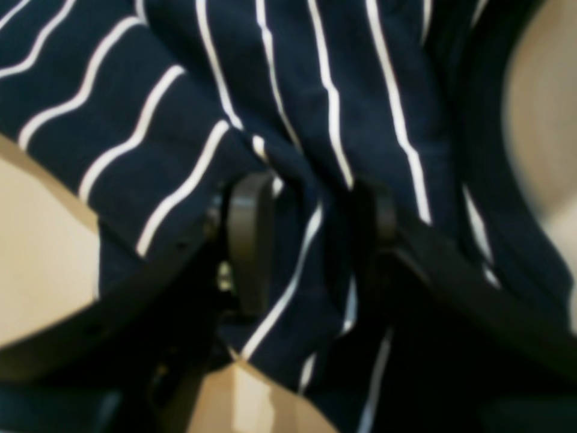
- How far is point [321, 187] from me, looking through this camera? Tell me briefly.
- 120 mm from the camera.
- How far is point [452, 186] from me, looking through this camera? Tell me briefly.
- 111 mm from the camera.
- How far is point [372, 51] from me, looking through this camera? Tell me briefly.
- 117 mm from the camera.
- How far is point [299, 119] from me, looking through this camera? Tell me briefly.
- 121 mm from the camera.
- How far is point [48, 112] from me, looking through this camera? Tell me briefly.
- 140 mm from the camera.
- How far is point [306, 151] from me, looking through this camera? Tell me briefly.
- 122 mm from the camera.
